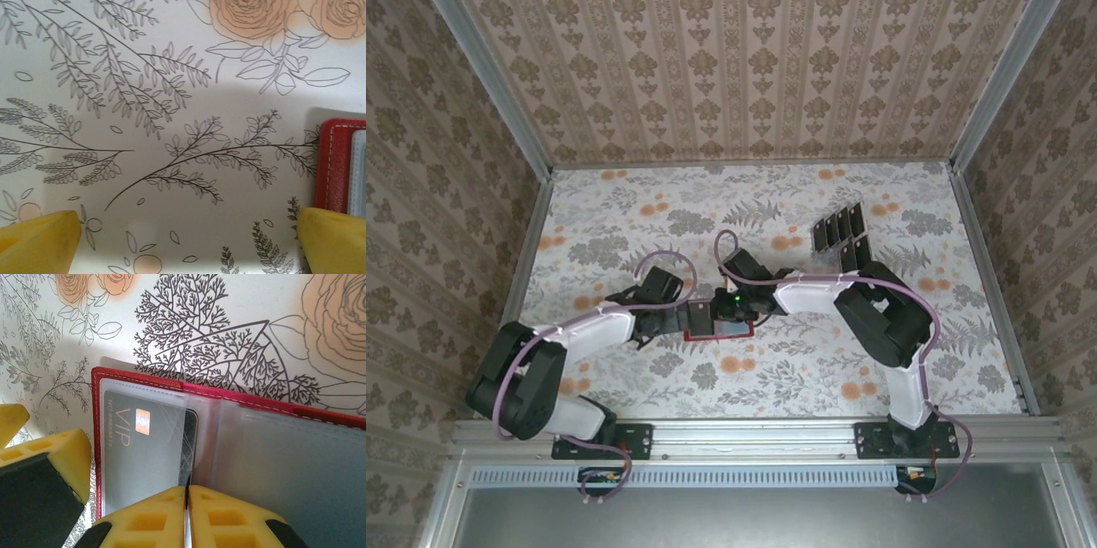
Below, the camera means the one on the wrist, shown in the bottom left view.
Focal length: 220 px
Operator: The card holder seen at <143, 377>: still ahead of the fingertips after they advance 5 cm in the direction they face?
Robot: No
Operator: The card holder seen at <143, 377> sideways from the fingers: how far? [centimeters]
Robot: About 2.0 cm to the left.
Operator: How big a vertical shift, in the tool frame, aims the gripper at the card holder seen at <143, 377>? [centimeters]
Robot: You need 4.2 cm up.
